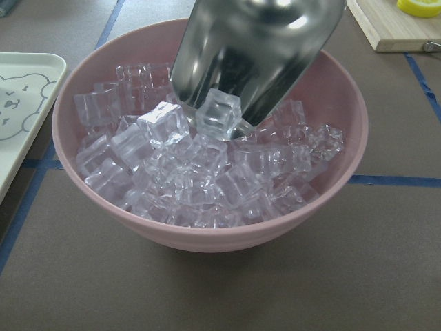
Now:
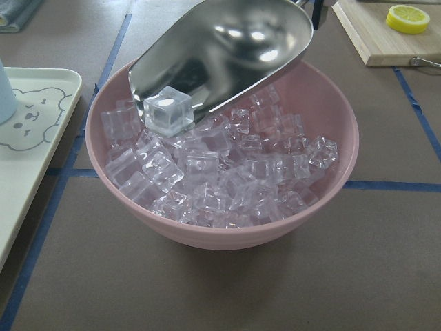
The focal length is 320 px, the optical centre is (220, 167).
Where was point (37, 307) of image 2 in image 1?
[4, 314]
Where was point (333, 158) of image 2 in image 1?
[338, 149]
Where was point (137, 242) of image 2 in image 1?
[118, 241]
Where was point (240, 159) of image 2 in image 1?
[232, 151]
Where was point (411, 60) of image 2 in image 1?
[424, 45]
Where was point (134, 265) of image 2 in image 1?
[113, 268]
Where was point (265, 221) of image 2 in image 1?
[258, 220]
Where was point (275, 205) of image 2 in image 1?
[269, 201]
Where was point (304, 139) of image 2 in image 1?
[306, 128]
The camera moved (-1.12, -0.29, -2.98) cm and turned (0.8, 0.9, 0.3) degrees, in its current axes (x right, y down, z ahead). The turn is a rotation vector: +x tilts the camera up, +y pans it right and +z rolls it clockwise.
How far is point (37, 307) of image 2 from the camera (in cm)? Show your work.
In image 1: (4, 314)
Lens distortion: small
Without the rotation = (4, 314) rotated by (-0.8, -0.9, -0.3) degrees = (-4, 322)
Disparity in x = -4 - 37 = -41 px
Pixels from centre = -4 - 220 = -224 px
Depth = (focal length * move right - pixels from centre * move ahead) / disparity = (320 * (-1.12) - (-224) * (-2.98)) / (-41) = (-358.4 - 667.52) / (-41) = -1025.92 / (-41) = 25.0 cm
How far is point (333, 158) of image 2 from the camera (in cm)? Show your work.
In image 1: (338, 149)
Lens distortion: small
Without the rotation = (338, 149) rotated by (-0.8, -0.9, -0.3) degrees = (332, 153)
Disparity in y = 153 - 158 = -5 px, too small to triangulate
Depth by eye ≈ 24.8 cm
